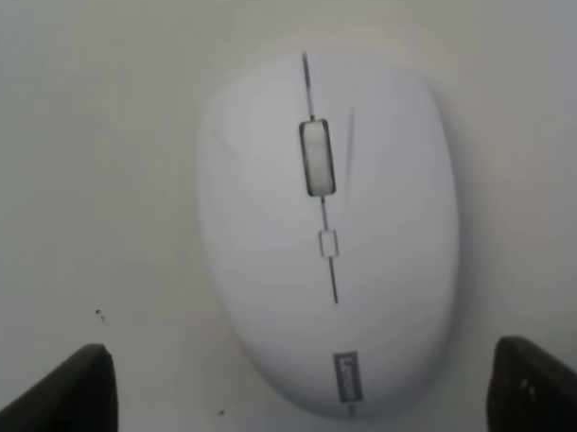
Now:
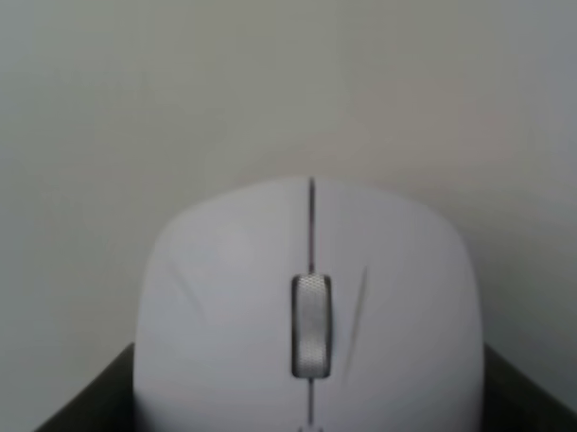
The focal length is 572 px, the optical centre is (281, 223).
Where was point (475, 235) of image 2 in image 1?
out of view
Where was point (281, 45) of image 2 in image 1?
out of view
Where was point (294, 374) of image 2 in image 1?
moved
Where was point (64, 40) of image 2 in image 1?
out of view
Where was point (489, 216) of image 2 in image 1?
out of view
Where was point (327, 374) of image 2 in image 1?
moved
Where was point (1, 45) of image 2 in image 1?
out of view
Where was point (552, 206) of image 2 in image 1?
out of view
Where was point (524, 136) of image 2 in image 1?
out of view
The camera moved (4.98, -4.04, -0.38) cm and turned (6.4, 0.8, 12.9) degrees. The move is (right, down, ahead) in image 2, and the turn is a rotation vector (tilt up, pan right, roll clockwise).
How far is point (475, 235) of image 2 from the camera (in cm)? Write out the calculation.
In image 1: out of view, so can't triangulate
Estimated depth: about 14.0 cm
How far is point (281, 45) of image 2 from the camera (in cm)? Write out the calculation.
In image 1: out of view, so can't triangulate
Estimated depth: about 12.3 cm
